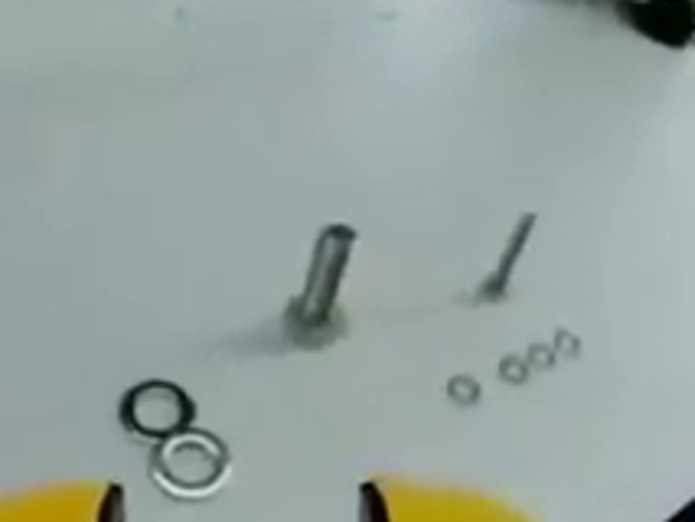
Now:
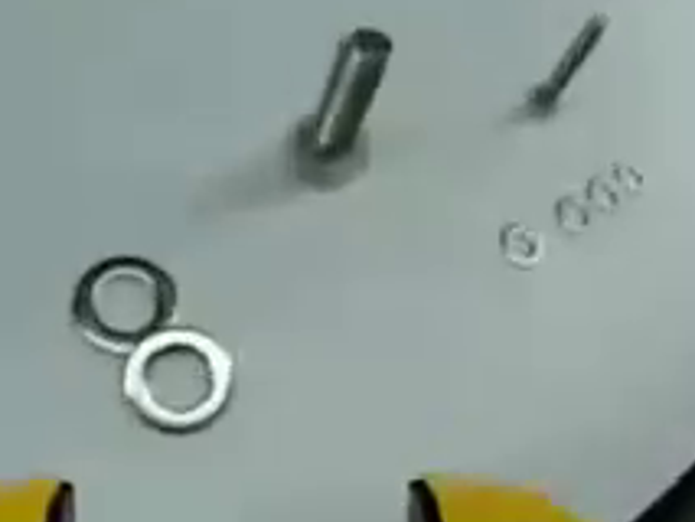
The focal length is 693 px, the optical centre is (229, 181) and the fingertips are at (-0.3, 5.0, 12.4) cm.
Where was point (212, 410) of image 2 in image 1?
[218, 488]
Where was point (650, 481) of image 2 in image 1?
out of view
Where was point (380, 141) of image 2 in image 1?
[355, 315]
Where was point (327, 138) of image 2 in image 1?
[312, 309]
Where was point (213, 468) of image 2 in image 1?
out of view
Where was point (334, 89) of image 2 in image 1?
[315, 271]
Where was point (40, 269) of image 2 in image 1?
[96, 383]
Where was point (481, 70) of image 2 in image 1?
[442, 264]
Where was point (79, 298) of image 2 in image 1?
[124, 405]
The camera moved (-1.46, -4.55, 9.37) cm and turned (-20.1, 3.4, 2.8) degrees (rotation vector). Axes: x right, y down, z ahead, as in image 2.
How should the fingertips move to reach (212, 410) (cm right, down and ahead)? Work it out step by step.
Match in image 1: (218, 488)
Lens distortion: too large to triangulate
Depth ≈ 21.7 cm
Right of the camera ≈ -0.6 cm
Down from the camera ≈ 7.5 cm
From the fingertips = (right, down, depth) - fingertips = (-0.6, 7.5, 21.7) - (-0.3, 5.0, 12.4) = (-0.3, 2.5, 9.3) cm
Would closing now pinch that exact spot? no
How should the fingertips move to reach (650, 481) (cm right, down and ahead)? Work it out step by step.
Match in image 1: out of view, so can't triangulate
Depth ≈ 21.8 cm
Right of the camera ≈ 16.6 cm
Down from the camera ≈ 11.8 cm
From the fingertips = (right, down, depth) - fingertips = (16.6, 11.8, 21.8) - (-0.3, 5.0, 12.4) = (16.9, 6.8, 9.4) cm
Would closing now pinch that exact spot? no
